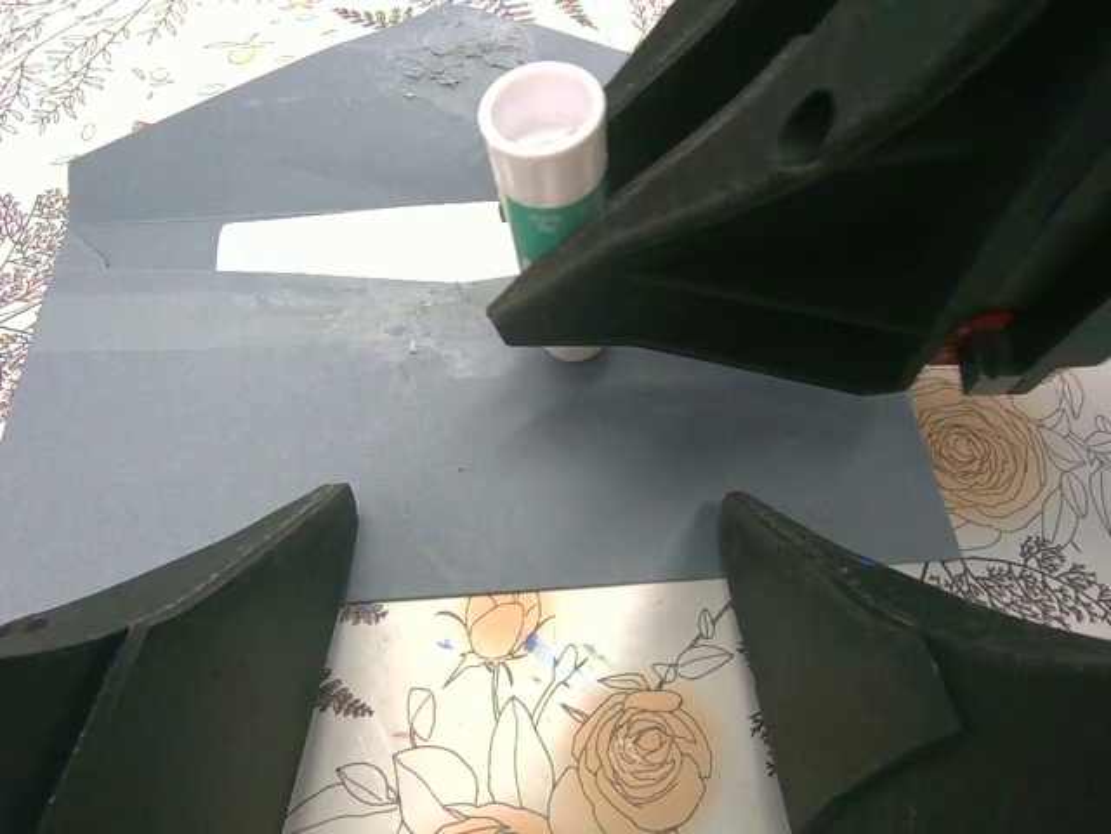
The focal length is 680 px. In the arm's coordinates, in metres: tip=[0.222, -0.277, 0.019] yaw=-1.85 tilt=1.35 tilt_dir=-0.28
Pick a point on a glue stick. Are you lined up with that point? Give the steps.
Glue stick: at (542, 113)
Where the gripper would land, going straight down: (535, 513)
Offset right in the picture ≈ -0.001 m
Offset up in the picture ≈ 0.044 m
Picture right, in the arm's axes = (cos(yaw), sin(yaw)) = (cos(-1.85), sin(-1.85)) = (-0.276, -0.961)
Picture up, in the arm's axes = (-sin(yaw), cos(yaw)) = (0.961, -0.276)
Move = offset right * picture right + offset up * picture up = -0.001 * (-0.276, -0.961) + 0.044 * (0.961, -0.276) = (0.043, -0.011) m
Goal = tip + move = (0.222, -0.277) + (0.043, -0.011) = (0.265, -0.288) m
Length of the move = sqrt(0.043^2 + (-0.011)^2) = 0.044 m
Lined up (within 0.02 m)? 0.044 >= 0.02, so no
